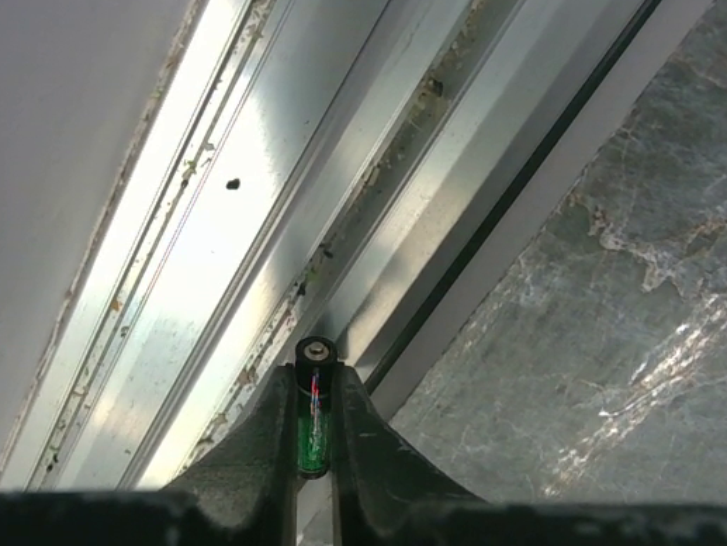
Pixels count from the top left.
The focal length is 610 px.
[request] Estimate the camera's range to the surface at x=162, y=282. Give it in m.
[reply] 0.168
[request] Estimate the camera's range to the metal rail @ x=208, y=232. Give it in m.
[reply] 0.161
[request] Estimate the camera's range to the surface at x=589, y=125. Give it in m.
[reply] 0.118
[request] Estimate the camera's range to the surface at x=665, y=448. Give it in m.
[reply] 0.149
